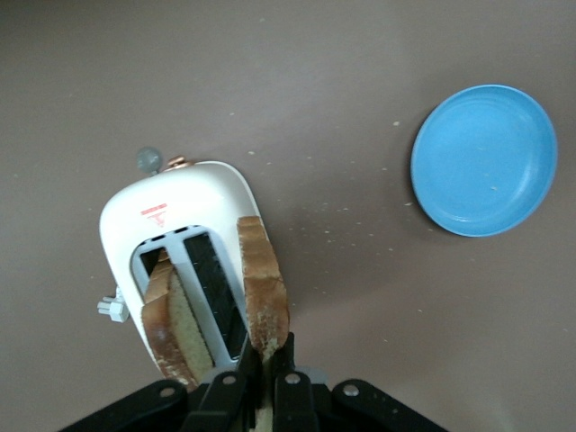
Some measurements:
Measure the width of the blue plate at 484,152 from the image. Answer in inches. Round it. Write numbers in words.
Eight inches
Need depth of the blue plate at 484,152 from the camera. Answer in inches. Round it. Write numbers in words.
Nineteen inches
